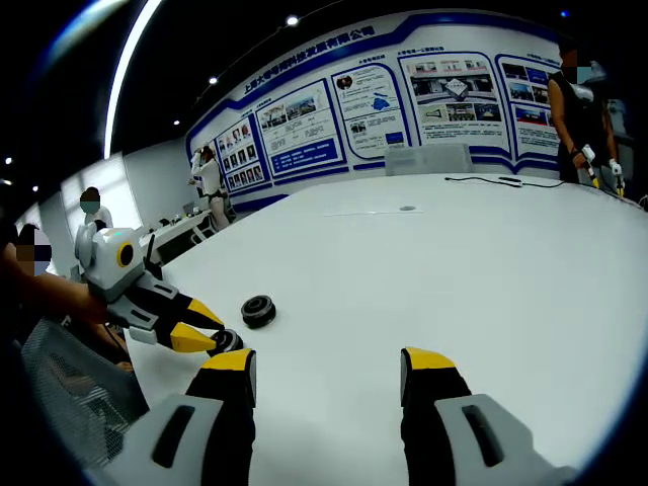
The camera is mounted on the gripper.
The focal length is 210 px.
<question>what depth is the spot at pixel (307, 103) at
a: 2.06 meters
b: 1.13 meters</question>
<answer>a</answer>
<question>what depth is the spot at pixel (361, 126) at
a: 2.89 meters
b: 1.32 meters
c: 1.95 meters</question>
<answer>c</answer>
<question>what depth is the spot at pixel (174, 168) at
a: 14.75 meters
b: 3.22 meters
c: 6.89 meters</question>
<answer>b</answer>
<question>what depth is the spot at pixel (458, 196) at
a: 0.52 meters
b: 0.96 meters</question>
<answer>a</answer>
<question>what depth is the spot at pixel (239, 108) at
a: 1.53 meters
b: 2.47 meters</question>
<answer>b</answer>
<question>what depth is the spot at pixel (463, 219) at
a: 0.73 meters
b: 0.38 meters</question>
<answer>b</answer>
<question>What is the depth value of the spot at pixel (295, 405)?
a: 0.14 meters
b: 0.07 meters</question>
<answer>a</answer>
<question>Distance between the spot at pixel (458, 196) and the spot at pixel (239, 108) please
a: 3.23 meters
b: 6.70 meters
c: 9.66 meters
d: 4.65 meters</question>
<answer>a</answer>
